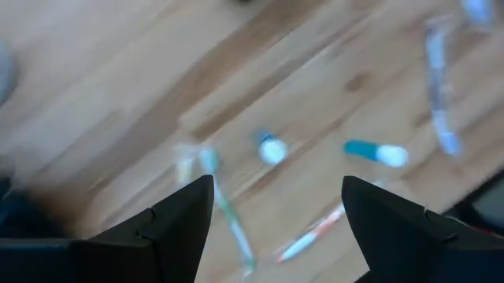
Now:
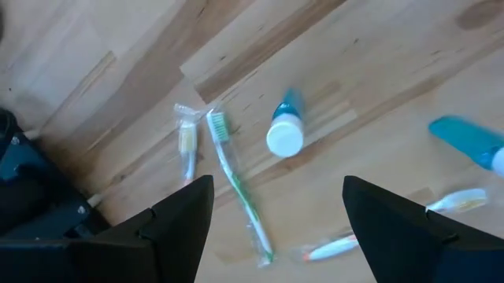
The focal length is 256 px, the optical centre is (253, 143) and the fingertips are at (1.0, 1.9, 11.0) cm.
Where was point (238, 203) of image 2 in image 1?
[225, 221]
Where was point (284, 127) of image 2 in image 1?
[273, 146]
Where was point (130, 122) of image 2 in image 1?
[130, 164]
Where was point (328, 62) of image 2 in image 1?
[281, 112]
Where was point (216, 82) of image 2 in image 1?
[207, 128]
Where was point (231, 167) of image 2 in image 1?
[220, 191]
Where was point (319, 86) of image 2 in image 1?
[277, 127]
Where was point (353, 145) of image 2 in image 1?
[301, 165]
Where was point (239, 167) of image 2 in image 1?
[225, 190]
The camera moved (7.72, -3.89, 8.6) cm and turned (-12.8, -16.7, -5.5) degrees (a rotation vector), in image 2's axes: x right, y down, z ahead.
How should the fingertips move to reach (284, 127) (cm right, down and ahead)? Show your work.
In image 1: (273, 146)
Lens distortion: small
With the camera's turn undone = (273, 146) rotated by (12.8, 16.7, 5.5) degrees = (356, 92)
Shift in x = 356 - 284 = 72 px
Pixels from centre = 356 - 253 = 103 px
Depth = (focal length · move right - pixels from centre · move ahead) / shift = (256 · 7.72 - 103 · 8.6) / 72 = (1976.32 - 885.8) / 72 = 1090.52 / 72 = 15.1 cm
Right of the camera = (x - centre x) · depth / focal length = (284 - 253) · 15.1 / 256 = 1.8 cm
Down from the camera = (y - centre y) · depth / focal length = (127 - 143) · 15.1 / 256 = -0.9 cm
From the fingertips = (right, down, depth) - fingertips = (1.8, -0.9, 15.1) - (1.0, 1.9, 11.0) = (0.8, -2.8, 4.1) cm
If I closed now, would that point be between the fingertips? no
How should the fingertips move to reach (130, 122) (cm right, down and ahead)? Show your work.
In image 1: (130, 164)
Lens distortion: small
With the camera's turn undone = (130, 164) rotated by (12.8, 16.7, 5.5) degrees = (213, 99)
Shift in x = 213 - 130 = 83 px
Pixels from centre = 213 - 253 = -40 px
Depth = (focal length · move right - pixels from centre · move ahead) / shift = (256 · 7.72 - (-40) · 8.6) / 83 = (1976.32 - (-344)) / 83 = 2320.32 / 83 = 28.0 cm
Right of the camera ≈ -13.6 cm
Down from the camera ≈ -2.4 cm
From the fingertips = (right, down, depth) - fingertips = (-13.6, -2.4, 28.0) - (1.0, 1.9, 11.0) = (-14.6, -4.3, 17.0) cm
If I closed now, would that point be between the fingertips? no
